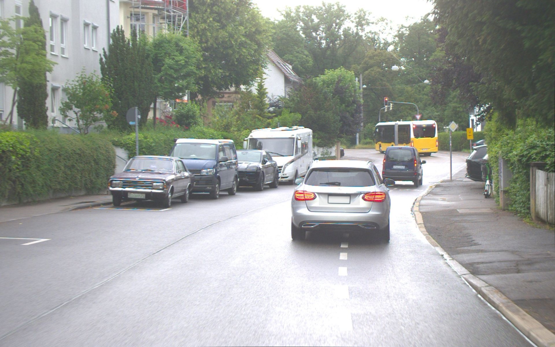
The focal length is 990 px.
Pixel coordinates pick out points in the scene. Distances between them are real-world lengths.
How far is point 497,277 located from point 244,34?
173 feet

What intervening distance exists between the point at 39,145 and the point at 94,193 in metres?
5.51

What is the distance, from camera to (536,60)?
11.0 metres

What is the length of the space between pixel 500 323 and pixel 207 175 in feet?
77.2

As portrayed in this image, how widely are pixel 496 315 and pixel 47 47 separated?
20346 mm

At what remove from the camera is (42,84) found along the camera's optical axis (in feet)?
95.3

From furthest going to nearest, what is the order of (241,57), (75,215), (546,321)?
(241,57), (75,215), (546,321)

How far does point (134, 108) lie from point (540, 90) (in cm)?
2994

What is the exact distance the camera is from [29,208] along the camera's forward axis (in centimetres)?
2568

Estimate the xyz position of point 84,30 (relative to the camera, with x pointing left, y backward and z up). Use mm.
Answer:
(7934, -41052, 5751)

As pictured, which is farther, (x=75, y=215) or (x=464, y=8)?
(x=75, y=215)

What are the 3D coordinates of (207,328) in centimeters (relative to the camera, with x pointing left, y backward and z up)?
(62, -897, -142)

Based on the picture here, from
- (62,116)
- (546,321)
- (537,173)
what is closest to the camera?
(546,321)

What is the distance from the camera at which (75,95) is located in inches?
1312

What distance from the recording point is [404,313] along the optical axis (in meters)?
9.95

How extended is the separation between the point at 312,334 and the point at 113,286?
151 inches

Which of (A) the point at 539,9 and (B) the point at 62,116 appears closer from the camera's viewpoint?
(A) the point at 539,9

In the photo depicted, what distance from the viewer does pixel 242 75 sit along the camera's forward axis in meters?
64.9

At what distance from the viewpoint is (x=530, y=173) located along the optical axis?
73.7ft

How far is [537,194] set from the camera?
2219cm

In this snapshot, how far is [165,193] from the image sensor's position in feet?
89.6

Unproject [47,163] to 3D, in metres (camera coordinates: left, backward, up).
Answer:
(6.24, -27.12, 0.17)
